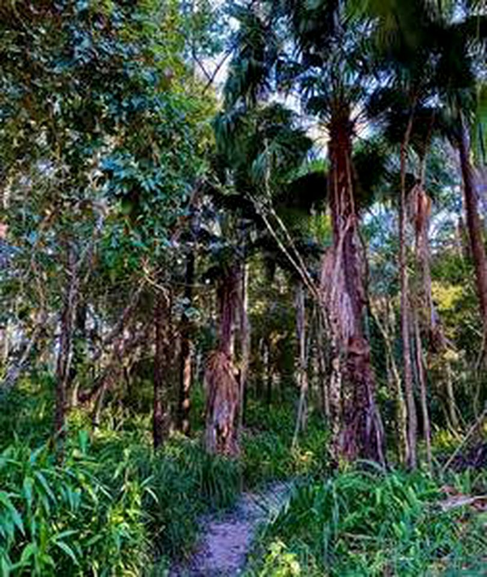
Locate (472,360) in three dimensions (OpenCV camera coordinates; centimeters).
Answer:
(562, 178, 1373)

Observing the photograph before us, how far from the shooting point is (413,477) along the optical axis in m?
4.73

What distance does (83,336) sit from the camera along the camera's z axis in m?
7.39

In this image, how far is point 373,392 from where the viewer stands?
20.4 ft

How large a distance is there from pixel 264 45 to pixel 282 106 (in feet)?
2.56

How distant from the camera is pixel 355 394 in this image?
20.1 feet

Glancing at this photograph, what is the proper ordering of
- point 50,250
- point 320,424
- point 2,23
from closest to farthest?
point 2,23 < point 50,250 < point 320,424

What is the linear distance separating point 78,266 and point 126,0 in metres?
2.68

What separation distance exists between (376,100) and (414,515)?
4979 millimetres

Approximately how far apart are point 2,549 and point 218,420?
241 inches

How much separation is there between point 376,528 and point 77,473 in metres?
2.20

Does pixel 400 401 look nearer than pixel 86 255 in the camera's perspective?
No

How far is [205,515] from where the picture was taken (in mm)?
6742

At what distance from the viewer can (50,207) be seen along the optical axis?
474 centimetres

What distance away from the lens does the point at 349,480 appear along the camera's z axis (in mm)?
4758

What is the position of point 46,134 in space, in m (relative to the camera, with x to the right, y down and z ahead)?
(-1.44, -1.12, 4.09)

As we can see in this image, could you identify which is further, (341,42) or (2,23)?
(341,42)

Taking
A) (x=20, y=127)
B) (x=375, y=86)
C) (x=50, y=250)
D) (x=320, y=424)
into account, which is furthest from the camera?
(x=320, y=424)

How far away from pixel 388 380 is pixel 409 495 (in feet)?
27.8

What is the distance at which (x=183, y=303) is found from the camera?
21.1 ft

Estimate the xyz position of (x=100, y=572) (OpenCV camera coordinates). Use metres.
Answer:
(-0.88, 1.75, 3.43)

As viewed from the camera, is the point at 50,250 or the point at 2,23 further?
the point at 50,250

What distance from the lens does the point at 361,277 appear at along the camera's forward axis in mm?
6633
